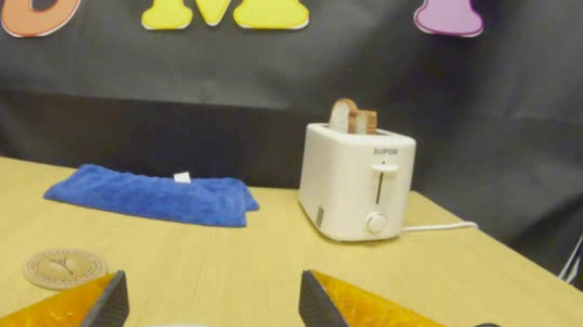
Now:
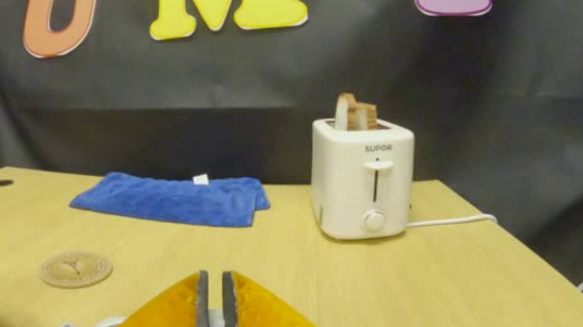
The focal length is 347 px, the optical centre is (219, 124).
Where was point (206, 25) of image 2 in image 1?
[202, 19]
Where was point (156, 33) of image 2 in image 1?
[148, 22]
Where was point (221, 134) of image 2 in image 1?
[205, 131]
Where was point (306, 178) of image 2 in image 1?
[293, 181]
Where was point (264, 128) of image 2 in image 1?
[249, 129]
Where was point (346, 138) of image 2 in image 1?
[352, 140]
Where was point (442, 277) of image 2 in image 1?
[445, 275]
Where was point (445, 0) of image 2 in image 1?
[442, 19]
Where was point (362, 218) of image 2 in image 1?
[365, 220]
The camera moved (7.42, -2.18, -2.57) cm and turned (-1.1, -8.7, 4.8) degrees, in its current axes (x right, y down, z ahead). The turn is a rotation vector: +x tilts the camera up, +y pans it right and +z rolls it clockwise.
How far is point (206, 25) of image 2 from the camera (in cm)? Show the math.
Match in image 1: (202, 19)
Lens distortion: too large to triangulate
Estimated depth ≈ 69.1 cm
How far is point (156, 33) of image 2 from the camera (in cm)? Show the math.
Match in image 1: (148, 22)
Lens distortion: too large to triangulate
Estimated depth ≈ 73.6 cm
